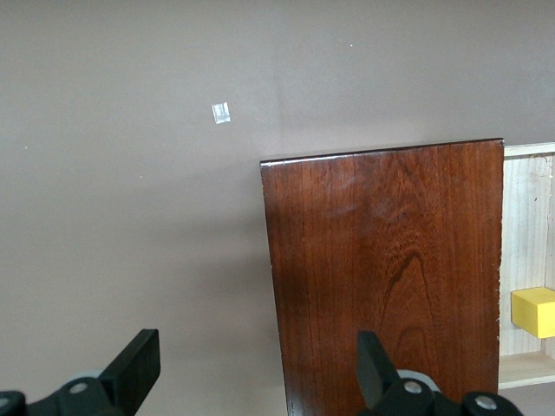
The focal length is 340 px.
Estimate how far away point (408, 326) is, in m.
0.38
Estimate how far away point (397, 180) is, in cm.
35.1
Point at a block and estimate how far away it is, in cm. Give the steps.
Position in the image: (535, 313)
Opposite edges: (532, 288), (532, 335)
Apparent size = 335 - 288 = 47 px
Real size ≈ 6.5 cm
Distance from the camera = focal length × real size / apparent size = 340 × 6.5 / 47 = 47.0 cm
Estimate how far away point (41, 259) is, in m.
0.56
